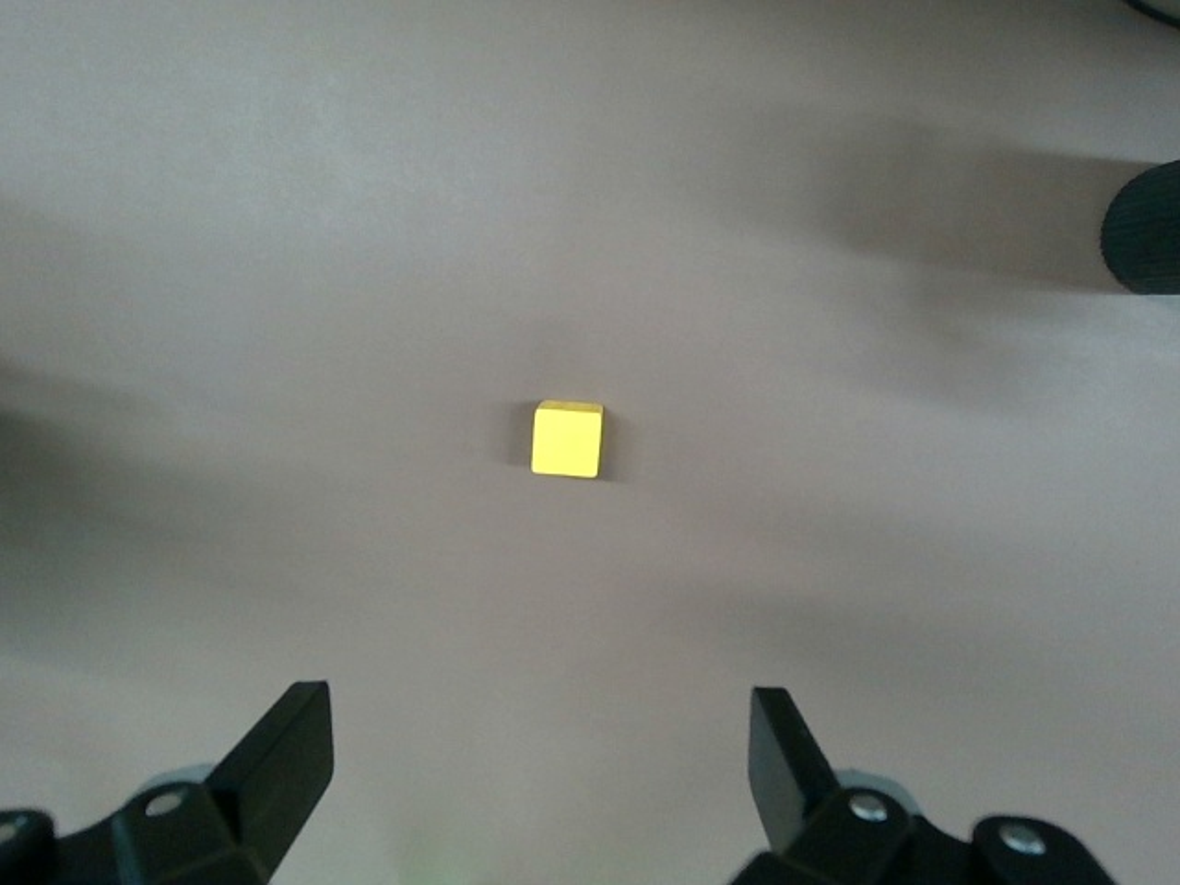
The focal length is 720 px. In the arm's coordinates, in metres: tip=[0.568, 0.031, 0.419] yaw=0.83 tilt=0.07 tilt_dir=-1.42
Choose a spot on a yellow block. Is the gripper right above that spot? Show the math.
Yellow block: pixel (566, 428)
Going straight down, the gripper lands at: (595, 442)
Gap right in the image ~ -0.021 m
Gap up in the image ~ 0.010 m
Image right, in the arm's axes = (cos(yaw), sin(yaw)) = (cos(0.83), sin(0.83)) = (0.675, 0.738)
Image up, in the arm's axes = (-sin(yaw), cos(yaw)) = (-0.738, 0.675)
Move = gap right * image right + gap up * image up = -0.021 * (0.675, 0.738) + 0.010 * (-0.738, 0.675) = (-0.022, -0.009) m
Target = tip + move = (0.568, 0.031) + (-0.022, -0.009) = (0.546, 0.022) m
Distance to move = sqrt((-0.022)**2 + (-0.009)**2) = 0.024 m
Lined up (within 0.02 m)? 0.024 >= 0.02, so no
